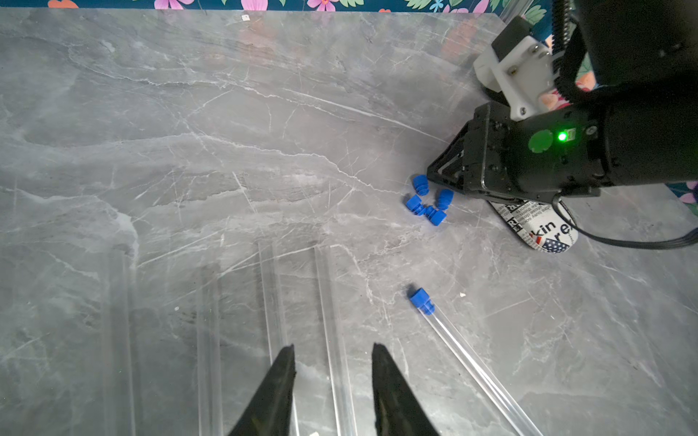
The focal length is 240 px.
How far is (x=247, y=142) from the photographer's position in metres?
0.274

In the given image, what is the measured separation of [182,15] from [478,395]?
556mm

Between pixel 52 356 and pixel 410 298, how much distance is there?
271mm

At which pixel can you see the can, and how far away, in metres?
(540,230), 0.258 metres

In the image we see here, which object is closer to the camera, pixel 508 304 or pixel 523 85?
pixel 523 85

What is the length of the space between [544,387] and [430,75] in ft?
1.335

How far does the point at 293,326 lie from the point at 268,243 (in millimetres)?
73

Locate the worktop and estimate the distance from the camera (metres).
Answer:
(226, 132), 0.275 metres

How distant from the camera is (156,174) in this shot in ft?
0.779

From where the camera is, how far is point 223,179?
0.248 metres

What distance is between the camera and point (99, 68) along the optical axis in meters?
0.281

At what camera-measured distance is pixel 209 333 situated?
18.9 centimetres

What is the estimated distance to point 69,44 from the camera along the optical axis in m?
0.288

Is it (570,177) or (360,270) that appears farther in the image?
(360,270)

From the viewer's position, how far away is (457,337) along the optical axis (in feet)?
0.731

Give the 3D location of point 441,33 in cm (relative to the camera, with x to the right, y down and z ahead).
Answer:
(20.1, -33.7, 47.3)

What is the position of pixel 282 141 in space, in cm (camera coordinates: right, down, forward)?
(-6.5, -8.4, 28.4)

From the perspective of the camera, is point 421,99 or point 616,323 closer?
point 616,323

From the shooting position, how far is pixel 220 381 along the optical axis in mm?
177
